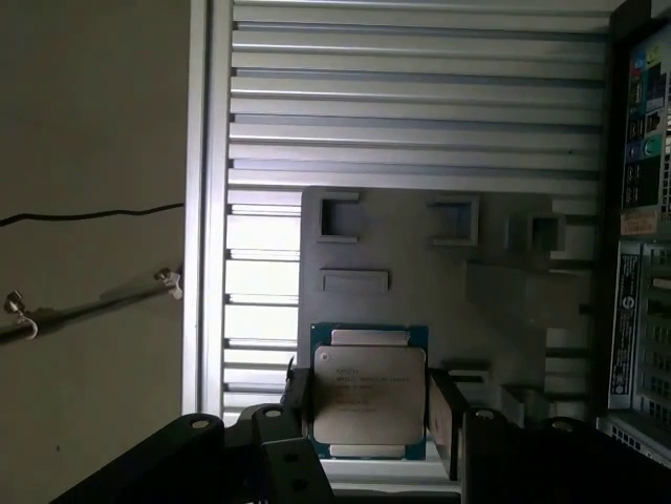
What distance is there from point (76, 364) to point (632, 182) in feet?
4.549

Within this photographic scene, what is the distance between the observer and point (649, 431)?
12.31 inches

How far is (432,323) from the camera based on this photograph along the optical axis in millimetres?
360

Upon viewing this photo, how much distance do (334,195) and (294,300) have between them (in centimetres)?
10.4

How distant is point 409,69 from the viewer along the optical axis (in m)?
0.359

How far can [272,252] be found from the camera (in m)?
0.366

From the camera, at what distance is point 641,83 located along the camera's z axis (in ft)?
1.063

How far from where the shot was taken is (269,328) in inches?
14.47

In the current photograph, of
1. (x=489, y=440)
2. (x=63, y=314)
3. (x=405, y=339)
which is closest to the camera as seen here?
(x=489, y=440)

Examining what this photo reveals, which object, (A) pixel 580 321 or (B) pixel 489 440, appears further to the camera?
(A) pixel 580 321

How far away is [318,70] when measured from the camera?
35.9 centimetres

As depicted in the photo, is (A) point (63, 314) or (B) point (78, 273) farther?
(B) point (78, 273)

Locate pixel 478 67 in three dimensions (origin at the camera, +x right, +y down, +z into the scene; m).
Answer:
(0.124, -0.165, 0.358)

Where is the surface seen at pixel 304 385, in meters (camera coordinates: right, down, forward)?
(-0.011, 0.044, 0.140)

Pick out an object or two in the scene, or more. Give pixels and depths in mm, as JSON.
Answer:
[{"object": "grey tray", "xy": [419, 236], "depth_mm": 357}, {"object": "cpu", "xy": [369, 392], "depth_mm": 157}, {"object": "slatted table", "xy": [419, 95], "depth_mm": 360}]

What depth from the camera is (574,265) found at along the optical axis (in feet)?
1.196

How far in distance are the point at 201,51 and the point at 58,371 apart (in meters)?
1.217

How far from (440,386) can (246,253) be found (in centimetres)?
25.6
